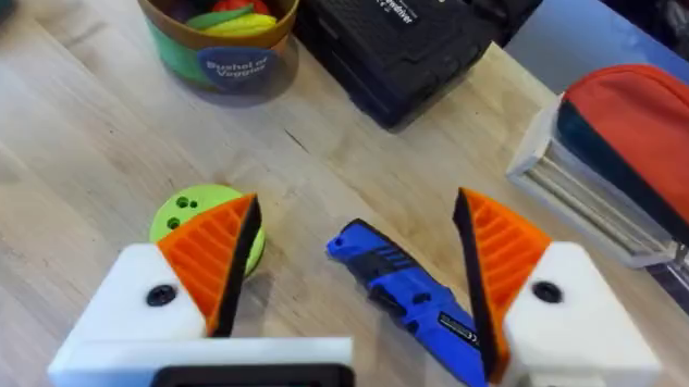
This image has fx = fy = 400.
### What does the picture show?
Two gripper fingers reach over a wooden table holding a utility knife, a round disc with holes, a tub of toy vegetables, a black case and a few other items.

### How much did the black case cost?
I can't tell its price from the photo.

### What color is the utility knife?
Blue

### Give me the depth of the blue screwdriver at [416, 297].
Approximately 33.4 centimetres

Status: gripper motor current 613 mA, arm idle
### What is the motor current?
The gripper motor current is 613 mA.

